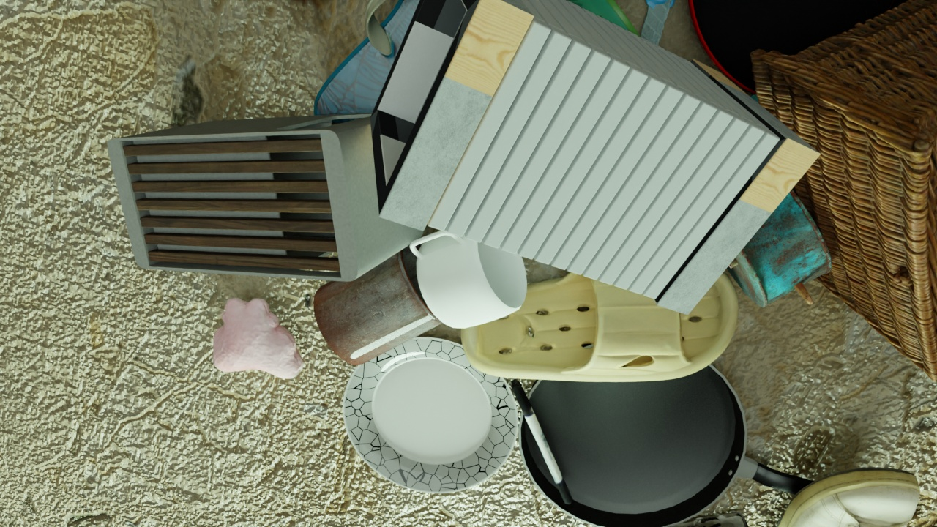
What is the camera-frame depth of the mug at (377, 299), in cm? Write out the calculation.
Edges: (321, 333), (419, 290)
Real span parallel to the image plane ≈ 10.4 cm
Span in pixels = √((419 − 321)² + (333 − 290)²) = 107 px
Focal length ≈ 670 px
Depth = focal length × real span / span in pixels = 670 × 10.4 / 107 = 65.1 cm
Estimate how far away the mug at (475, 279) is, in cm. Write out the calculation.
Edges: (417, 281), (527, 282)
Real span parallel to the image plane ≈ 10.0 cm
Span in pixels = √((527 − 417)² + (282 − 281)²) = 110 px
Depth = focal length × real span / span in pixels = 670 × 10.0 / 110 = 60.9 cm
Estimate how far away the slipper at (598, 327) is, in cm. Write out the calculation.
Edges: (463, 329), (736, 327)
Real span parallel to the image plane ≈ 25.1 cm
Span in pixels = √((736 − 463)² + (329 − 327)²) = 273 px
Depth = focal length × real span / span in pixels = 670 × 25.1 / 273 = 61.6 cm
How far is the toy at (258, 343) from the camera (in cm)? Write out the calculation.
Edges: (212, 360), (302, 360)
Real span parallel to the image plane ≈ 9.4 cm
Span in pixels = 302 − 212 = 90 px
Depth = focal length × real span / span in pixels = 670 × 9.4 / 90 = 70.0 cm
